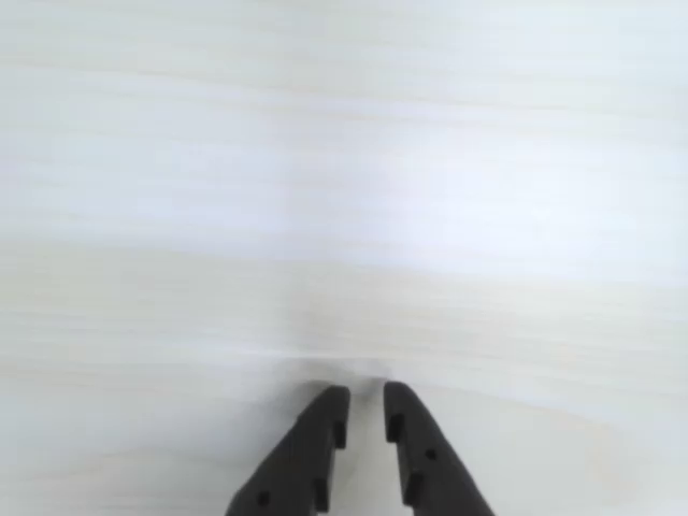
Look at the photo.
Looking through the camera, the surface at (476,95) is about 0.129 m away.
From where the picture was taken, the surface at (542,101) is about 0.129 m away.
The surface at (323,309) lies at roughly 0.131 m from the camera.
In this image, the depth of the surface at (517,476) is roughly 0.131 m.
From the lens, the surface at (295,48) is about 0.130 m away.
